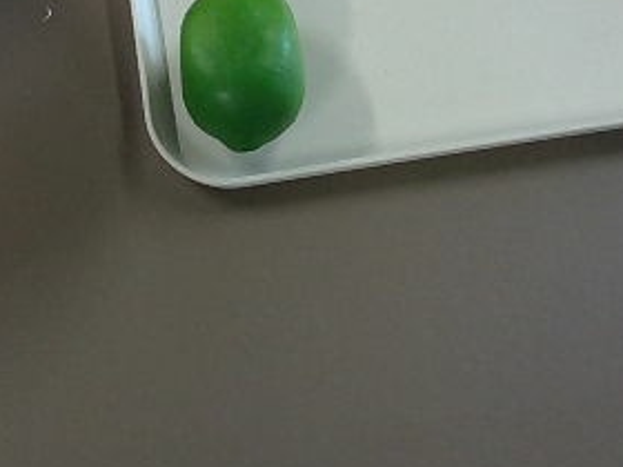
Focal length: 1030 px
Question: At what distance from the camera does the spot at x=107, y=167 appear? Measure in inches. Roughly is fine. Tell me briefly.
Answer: Somewhere near 16 inches.

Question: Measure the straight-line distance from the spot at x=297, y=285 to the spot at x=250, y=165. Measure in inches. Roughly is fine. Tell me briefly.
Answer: Around 2 inches, point to point.

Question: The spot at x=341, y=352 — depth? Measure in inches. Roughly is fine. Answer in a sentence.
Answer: The spot at x=341, y=352 sits about 16 inches away.

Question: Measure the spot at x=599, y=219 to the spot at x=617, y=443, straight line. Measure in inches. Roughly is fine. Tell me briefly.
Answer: Close to 3 inches.

